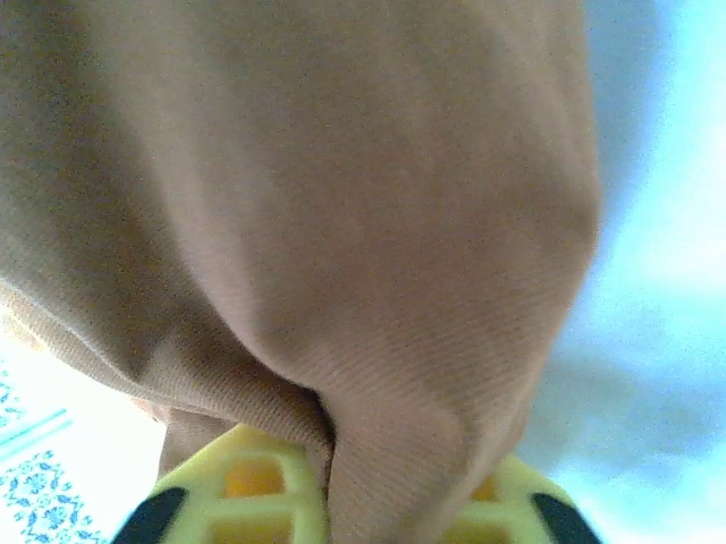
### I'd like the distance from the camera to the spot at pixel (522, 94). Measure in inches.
2.4 inches

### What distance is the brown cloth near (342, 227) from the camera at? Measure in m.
0.067 meters

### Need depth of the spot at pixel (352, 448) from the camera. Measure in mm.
68 millimeters

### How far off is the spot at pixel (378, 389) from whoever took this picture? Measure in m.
0.064 meters

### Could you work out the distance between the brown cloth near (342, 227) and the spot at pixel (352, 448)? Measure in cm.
3.4 centimeters

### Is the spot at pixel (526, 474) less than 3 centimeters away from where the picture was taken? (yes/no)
no

